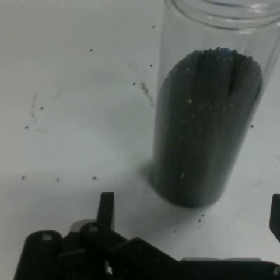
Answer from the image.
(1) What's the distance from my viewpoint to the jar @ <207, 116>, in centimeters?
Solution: About 20.6cm.
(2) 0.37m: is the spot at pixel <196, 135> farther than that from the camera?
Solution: no
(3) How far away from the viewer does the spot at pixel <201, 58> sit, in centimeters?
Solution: Depth: 17.8cm.
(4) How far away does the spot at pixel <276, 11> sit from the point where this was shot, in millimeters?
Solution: Maybe 165mm.
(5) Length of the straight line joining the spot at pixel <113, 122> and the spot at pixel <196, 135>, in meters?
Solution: I get 0.141m.
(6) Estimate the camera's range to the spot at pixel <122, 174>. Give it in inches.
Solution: Looks like 12.0in.
